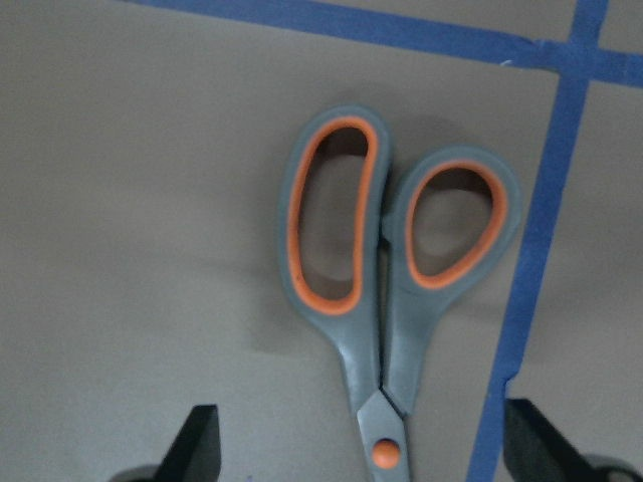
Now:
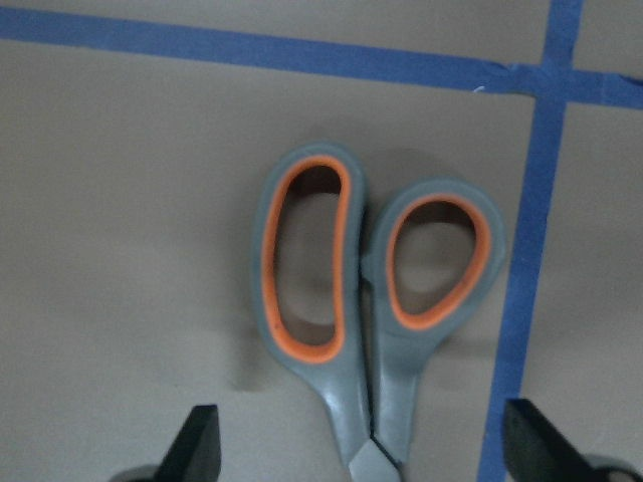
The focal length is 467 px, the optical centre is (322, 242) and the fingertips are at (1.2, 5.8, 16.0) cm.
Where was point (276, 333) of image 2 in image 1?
[297, 285]
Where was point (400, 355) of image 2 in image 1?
[413, 313]
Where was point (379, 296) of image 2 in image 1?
[396, 255]
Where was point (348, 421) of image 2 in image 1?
[359, 371]
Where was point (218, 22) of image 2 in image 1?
out of view
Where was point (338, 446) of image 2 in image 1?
[348, 395]
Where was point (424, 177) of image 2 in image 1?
[448, 144]
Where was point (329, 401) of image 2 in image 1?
[342, 351]
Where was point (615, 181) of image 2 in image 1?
[631, 159]
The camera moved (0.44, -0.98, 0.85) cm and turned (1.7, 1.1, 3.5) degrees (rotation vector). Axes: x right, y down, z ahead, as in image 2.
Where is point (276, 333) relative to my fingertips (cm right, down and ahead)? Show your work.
In image 1: (297, 285)
Lens distortion: small
With the camera's turn undone = (297, 285) rotated by (-1.7, -1.1, -3.5) degrees = (291, 301)
Disparity in y = 301 - 333 = -32 px
Pixels from centre = 301 - 242 = 59 px
Depth = (focal length * move down - pixels from centre * move ahead) / disparity = (467 * (-0.98) - 59 * 0.85) / (-32) = (-457.66 - 50.15) / (-32) = -507.81 / (-32) = 15.9 cm
Right of the camera = (x - centre x) * depth / focal length = (276 - 322) * 15.9 / 467 = -1.6 cm
Down from the camera = (y - centre y) * depth / focal length = (333 - 242) * 15.9 / 467 = 3.1 cm
From the fingertips = (right, down, depth) - fingertips = (-1.6, 3.1, 15.9) - (1.2, 5.8, 16.0) = (-2.8, -2.7, -0.1) cm
Would the fingertips close on that exact spot? no
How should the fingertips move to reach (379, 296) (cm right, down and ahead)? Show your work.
In image 1: (396, 255)
Lens distortion: small
With the camera's turn undone = (396, 255) rotated by (-1.7, -1.1, -3.5) degrees = (388, 265)
Disparity in y = 265 - 296 = -31 px
Pixels from centre = 265 - 242 = 23 px
Depth = (focal length * move down - pixels from centre * move ahead) / disparity = (467 * (-0.98) - 23 * 0.85) / (-31) = (-457.66 - 19.55) / (-31) = -477.21 / (-31) = 15.4 cm
Right of the camera = (x - centre x) * depth / focal length = (379 - 322) * 15.4 / 467 = 1.9 cm
Down from the camera = (y - centre y) * depth / focal length = (296 - 242) * 15.4 / 467 = 1.8 cm
From the fingertips = (right, down, depth) - fingertips = (1.9, 1.8, 15.4) - (1.2, 5.8, 16.0) = (0.7, -4.0, -0.6) cm
Would the fingertips close on that exact spot? no
